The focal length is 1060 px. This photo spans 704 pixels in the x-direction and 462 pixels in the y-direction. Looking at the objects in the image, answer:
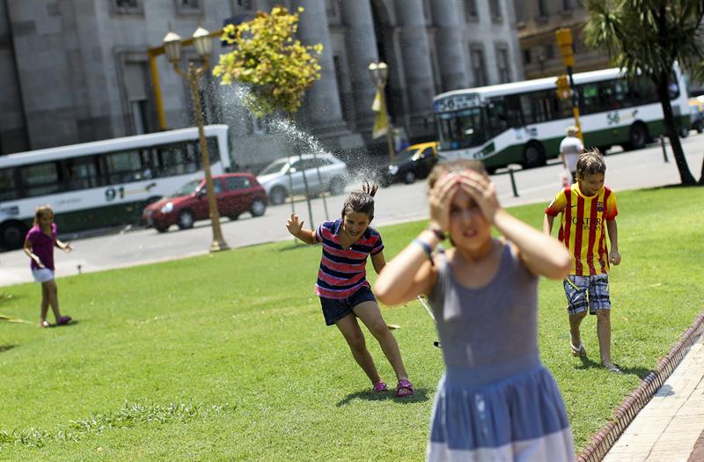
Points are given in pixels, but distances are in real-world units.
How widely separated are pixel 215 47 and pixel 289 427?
4002 centimetres

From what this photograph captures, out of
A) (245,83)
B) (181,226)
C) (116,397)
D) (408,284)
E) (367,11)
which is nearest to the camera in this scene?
(408,284)

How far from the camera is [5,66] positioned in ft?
142

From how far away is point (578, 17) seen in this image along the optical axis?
75500mm

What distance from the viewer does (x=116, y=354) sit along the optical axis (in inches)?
428

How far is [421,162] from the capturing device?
43.6 m

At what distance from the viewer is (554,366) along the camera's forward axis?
7.62 meters

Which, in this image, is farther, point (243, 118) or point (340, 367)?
point (243, 118)

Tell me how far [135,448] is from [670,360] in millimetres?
3783

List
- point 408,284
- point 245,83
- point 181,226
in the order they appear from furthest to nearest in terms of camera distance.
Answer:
point 181,226 → point 245,83 → point 408,284

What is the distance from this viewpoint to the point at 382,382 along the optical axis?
751 centimetres

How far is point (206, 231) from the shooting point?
31.9m

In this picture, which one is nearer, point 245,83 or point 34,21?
point 245,83

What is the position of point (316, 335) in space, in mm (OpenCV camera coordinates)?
(-350, 1030, 10438)

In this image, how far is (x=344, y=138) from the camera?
1923 inches

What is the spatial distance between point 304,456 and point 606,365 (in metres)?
2.47

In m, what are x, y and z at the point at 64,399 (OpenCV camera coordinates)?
(-2.35, 1.38, 8.70)

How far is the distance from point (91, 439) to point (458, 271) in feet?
13.9

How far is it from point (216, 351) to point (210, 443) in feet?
12.0

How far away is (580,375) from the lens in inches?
287

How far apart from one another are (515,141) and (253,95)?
63.4ft

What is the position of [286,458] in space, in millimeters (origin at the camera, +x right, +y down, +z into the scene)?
(-372, 1292, 6020)

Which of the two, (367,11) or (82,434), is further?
(367,11)
